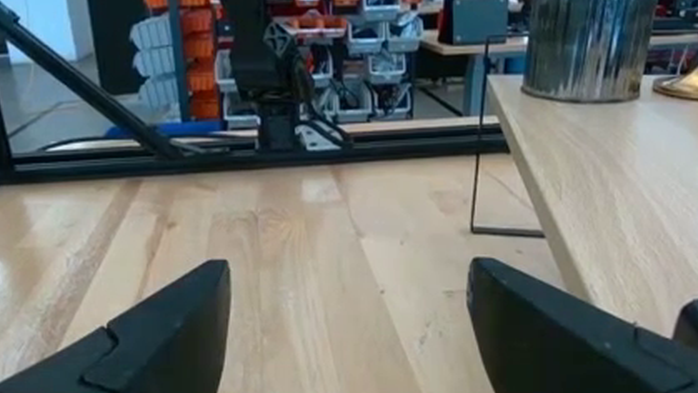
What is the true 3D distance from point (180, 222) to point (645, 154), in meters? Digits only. 0.419
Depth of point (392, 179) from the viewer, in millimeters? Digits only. 649
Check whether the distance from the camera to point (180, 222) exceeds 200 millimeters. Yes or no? yes
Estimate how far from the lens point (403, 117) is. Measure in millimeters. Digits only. 2318
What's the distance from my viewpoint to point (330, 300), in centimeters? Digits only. 41.7
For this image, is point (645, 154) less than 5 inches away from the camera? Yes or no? no
